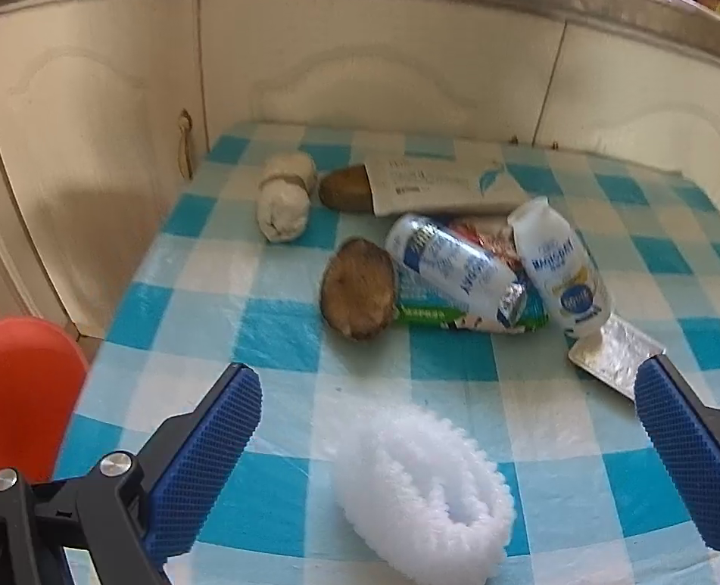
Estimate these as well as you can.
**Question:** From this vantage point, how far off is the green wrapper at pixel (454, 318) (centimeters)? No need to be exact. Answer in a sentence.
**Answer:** The green wrapper at pixel (454, 318) sits 30cm from the camera.

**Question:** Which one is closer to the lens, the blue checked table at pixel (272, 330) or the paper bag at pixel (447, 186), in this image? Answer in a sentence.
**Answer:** Of the blue checked table at pixel (272, 330) and the paper bag at pixel (447, 186), the shallower in depth is the blue checked table.

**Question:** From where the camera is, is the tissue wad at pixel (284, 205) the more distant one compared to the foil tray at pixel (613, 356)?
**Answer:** Yes.

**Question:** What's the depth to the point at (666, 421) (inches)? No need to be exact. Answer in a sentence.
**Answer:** Seen from the camera, the point at (666, 421) lies at a depth of 3in.

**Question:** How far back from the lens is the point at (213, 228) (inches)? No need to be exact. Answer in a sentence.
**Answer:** In this image, the depth of the point at (213, 228) is roughly 15in.

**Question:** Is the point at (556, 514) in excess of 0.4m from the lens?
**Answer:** No.

